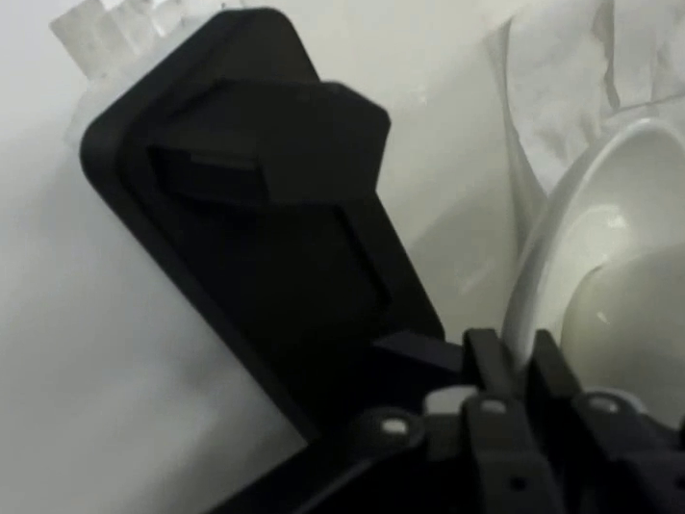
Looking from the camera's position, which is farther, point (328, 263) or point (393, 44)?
point (393, 44)

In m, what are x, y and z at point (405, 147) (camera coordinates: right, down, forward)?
(0.022, -0.038, 0.248)

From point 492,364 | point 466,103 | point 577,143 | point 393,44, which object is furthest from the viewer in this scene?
point 577,143

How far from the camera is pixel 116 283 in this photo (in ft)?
0.560

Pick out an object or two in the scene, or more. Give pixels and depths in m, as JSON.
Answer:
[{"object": "white mug", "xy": [653, 327], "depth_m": 0.173}, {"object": "black stand", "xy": [273, 245], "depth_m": 0.187}]

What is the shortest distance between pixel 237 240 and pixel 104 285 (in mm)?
33

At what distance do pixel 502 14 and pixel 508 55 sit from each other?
0.015 metres

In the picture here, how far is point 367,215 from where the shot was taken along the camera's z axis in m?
0.209

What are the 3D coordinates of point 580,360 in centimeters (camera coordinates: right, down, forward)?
(6.5, 2.8, 18.8)

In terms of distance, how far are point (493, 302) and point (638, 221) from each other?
4.32 inches

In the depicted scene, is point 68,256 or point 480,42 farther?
point 480,42

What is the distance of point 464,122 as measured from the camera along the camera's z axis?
0.270 metres

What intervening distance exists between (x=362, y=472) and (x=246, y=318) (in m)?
0.086

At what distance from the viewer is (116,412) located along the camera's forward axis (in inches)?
6.94

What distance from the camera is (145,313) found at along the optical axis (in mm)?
177

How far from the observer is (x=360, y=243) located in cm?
21.0

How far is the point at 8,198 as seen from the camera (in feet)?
0.494

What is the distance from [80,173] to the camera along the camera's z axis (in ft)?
0.526
